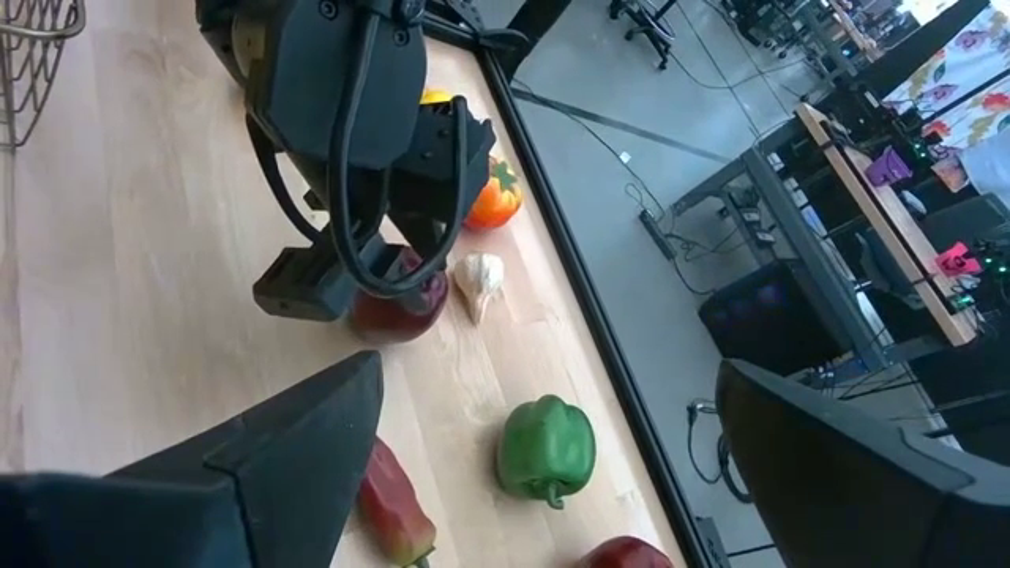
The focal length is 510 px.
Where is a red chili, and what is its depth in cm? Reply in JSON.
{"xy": [395, 515], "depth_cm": 33.8}
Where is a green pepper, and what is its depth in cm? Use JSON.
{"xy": [548, 440], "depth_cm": 40.4}
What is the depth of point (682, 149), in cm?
354.6
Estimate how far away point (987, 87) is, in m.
3.653
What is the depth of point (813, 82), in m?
5.104
